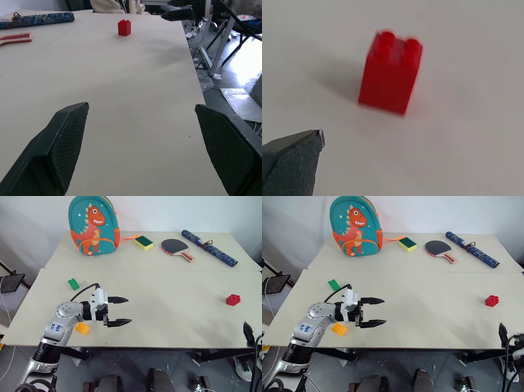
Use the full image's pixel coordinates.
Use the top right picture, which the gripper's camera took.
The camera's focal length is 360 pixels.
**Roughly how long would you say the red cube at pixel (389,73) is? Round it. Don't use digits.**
five centimetres

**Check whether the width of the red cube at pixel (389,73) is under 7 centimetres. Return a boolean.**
true

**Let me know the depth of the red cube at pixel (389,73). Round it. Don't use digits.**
twenty-one centimetres

